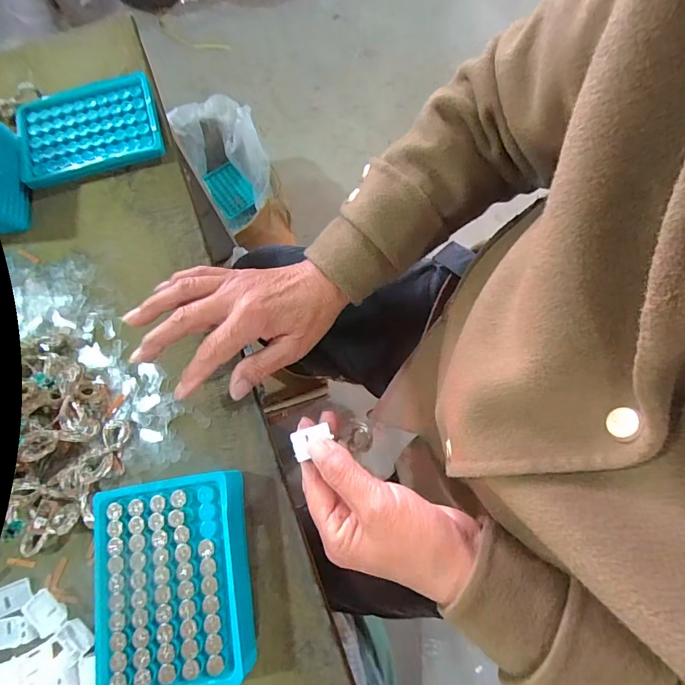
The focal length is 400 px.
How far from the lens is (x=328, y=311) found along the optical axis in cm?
31.9

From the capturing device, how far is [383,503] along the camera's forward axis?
0.23 m

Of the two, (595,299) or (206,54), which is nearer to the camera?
(595,299)

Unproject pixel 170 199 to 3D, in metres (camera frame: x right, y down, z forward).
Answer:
(-0.164, -0.136, 0.385)

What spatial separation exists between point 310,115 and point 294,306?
1160 millimetres

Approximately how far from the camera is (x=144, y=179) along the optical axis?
39.0 centimetres

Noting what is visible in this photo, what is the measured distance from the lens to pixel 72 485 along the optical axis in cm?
31.3

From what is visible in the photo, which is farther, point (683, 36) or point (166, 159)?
point (166, 159)

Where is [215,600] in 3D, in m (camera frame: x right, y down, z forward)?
(-0.084, 0.172, 0.268)

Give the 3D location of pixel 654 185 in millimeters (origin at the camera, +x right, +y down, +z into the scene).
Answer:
(127, -64, 164)

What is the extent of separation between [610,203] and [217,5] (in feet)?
5.42

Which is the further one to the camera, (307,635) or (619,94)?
(307,635)

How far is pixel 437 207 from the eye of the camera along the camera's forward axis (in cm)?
31.9

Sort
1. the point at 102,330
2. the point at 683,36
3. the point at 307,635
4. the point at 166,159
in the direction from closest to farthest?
1. the point at 683,36
2. the point at 307,635
3. the point at 102,330
4. the point at 166,159

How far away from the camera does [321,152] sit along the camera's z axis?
3.925 ft

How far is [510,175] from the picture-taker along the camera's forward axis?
1.058 ft

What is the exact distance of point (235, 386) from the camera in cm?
29.6

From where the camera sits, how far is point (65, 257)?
37.3 centimetres

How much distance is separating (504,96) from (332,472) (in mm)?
277

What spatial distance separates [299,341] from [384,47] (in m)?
1.41

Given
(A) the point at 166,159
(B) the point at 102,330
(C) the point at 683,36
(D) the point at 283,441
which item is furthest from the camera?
(D) the point at 283,441

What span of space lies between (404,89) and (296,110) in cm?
36.5

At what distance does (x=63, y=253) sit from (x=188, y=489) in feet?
0.83
